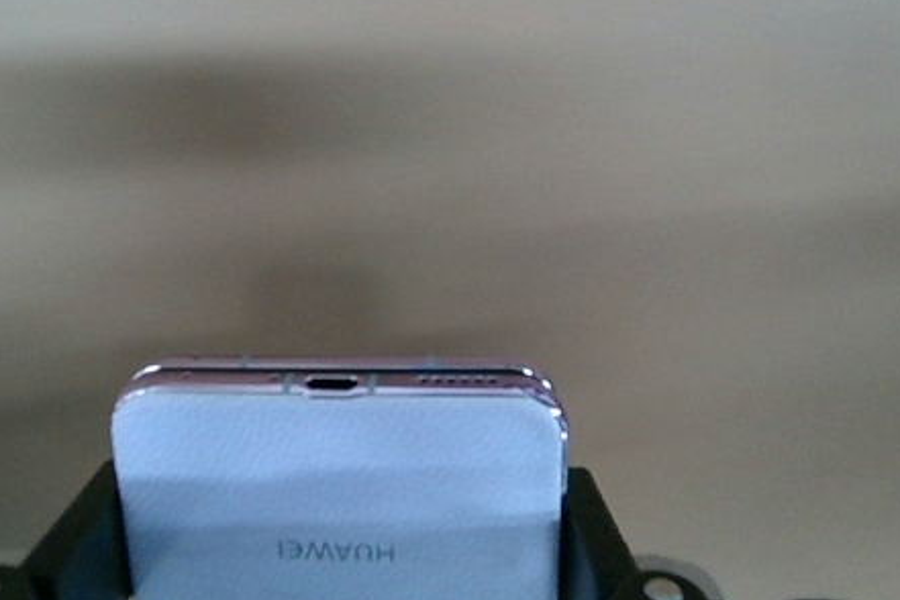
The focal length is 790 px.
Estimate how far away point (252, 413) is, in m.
0.127
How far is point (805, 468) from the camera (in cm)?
32.7
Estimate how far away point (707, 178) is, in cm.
27.2
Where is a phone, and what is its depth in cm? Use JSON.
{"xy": [333, 515], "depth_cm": 13.0}
